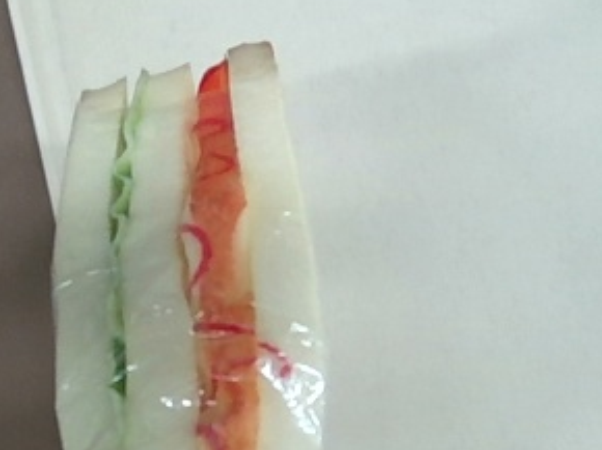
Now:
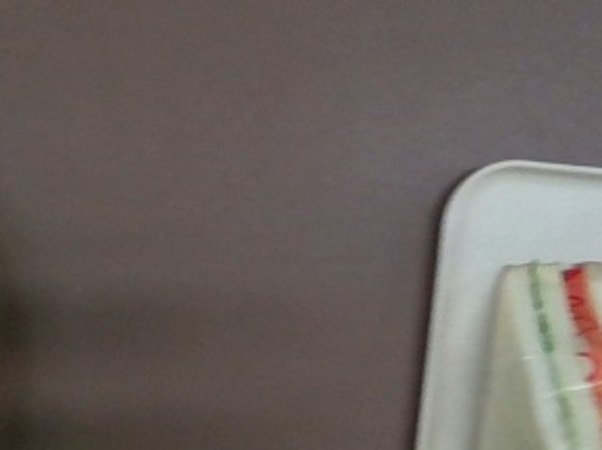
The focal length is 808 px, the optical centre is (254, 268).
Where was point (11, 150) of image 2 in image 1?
out of view
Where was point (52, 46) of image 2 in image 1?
out of view
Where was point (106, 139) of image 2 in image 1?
out of view
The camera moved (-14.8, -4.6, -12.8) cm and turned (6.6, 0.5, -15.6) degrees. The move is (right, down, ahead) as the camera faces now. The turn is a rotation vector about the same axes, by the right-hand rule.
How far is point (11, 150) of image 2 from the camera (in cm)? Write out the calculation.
Match in image 1: out of view, so can't triangulate
Estimated depth: about 40.4 cm
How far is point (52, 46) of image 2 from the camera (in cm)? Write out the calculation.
Match in image 1: out of view, so can't triangulate
Estimated depth: about 39.9 cm
